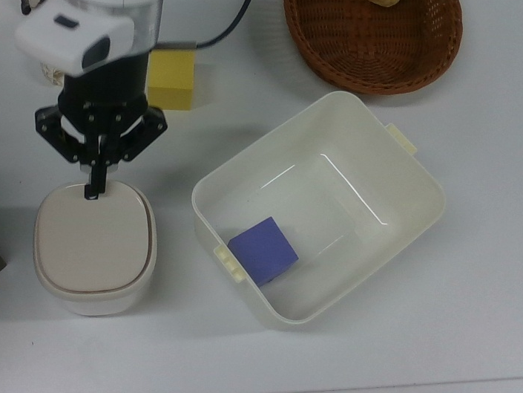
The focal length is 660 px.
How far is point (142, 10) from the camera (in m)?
0.53
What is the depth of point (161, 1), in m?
0.54
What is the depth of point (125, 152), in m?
0.65
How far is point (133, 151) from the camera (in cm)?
65.0
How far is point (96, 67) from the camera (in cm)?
55.8
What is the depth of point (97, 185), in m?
0.67
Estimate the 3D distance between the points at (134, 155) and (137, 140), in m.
0.02
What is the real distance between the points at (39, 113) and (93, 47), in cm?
13.9
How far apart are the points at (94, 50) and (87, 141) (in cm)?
13.8
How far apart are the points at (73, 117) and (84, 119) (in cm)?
1.3
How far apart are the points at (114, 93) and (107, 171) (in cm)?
11.9
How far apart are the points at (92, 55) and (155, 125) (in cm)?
14.4
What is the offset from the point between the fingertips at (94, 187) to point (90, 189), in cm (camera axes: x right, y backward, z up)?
-0.3, 1.4, -0.1
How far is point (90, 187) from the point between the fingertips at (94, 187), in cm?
1.6
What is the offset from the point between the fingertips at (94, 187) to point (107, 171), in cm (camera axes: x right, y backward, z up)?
1.5, 1.9, 1.7
